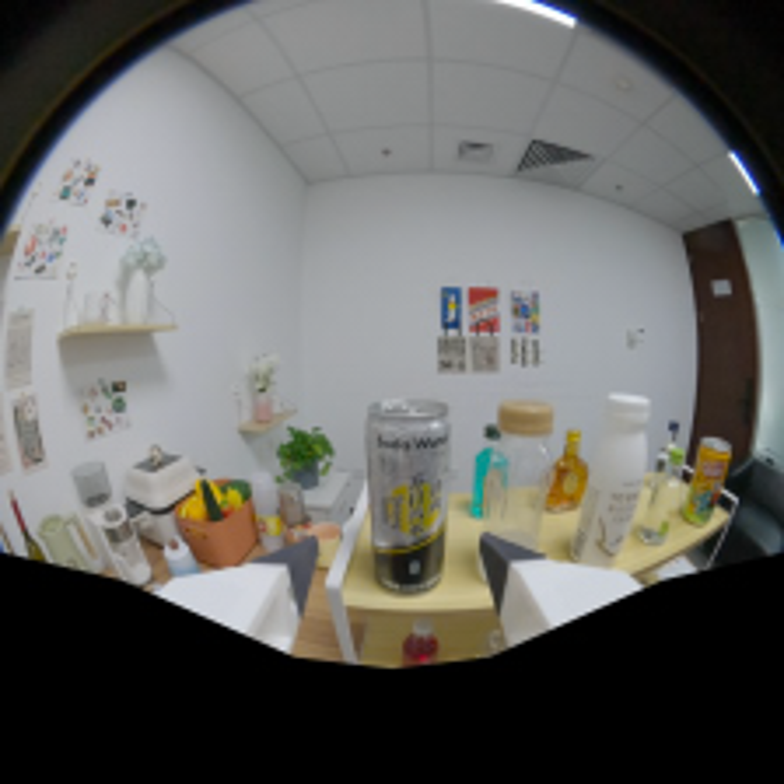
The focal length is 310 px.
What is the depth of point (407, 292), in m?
1.910
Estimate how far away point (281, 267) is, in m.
1.647
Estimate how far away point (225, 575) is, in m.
0.078
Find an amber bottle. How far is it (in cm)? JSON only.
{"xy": [565, 474], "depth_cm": 29.0}
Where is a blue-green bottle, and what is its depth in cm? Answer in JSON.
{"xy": [491, 474], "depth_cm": 19.8}
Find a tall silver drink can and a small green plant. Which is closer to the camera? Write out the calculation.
Tall silver drink can: at (407, 495), depth ≈ 17.8 cm
Small green plant: at (306, 456), depth ≈ 137.3 cm
Comparison: 17.8 < 137.3
Closer: tall silver drink can
